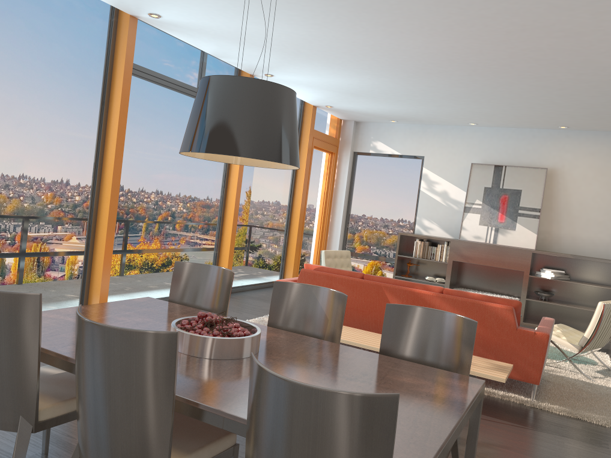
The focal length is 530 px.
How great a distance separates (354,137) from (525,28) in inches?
230

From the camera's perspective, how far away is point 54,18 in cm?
490

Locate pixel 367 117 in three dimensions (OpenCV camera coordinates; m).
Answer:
(1.12, -2.02, 9.66)

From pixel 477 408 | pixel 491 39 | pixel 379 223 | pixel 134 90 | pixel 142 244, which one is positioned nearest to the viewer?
pixel 477 408

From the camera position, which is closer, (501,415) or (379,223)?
(501,415)

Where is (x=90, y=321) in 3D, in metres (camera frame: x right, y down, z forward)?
(-0.71, 0.31, 1.77)

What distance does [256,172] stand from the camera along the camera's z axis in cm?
820

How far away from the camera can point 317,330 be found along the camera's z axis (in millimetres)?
3110

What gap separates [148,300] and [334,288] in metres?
2.19

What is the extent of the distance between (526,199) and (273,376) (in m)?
8.13

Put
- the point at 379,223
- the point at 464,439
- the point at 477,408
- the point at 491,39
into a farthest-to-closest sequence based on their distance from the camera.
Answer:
the point at 379,223, the point at 491,39, the point at 464,439, the point at 477,408

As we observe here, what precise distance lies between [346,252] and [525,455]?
186 inches

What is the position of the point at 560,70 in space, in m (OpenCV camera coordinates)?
(2.65, -1.65, 5.53)

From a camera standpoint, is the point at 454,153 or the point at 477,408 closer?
the point at 477,408

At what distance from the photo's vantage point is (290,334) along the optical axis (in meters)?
2.96

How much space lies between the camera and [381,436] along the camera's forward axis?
4.65 ft

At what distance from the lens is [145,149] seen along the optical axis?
20.0ft

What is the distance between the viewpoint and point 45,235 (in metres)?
5.11

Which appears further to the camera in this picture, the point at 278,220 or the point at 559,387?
the point at 278,220

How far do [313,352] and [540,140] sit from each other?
7.53 metres

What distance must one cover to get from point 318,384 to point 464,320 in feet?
3.07

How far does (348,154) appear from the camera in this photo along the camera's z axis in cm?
1022

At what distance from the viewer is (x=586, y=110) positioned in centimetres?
713
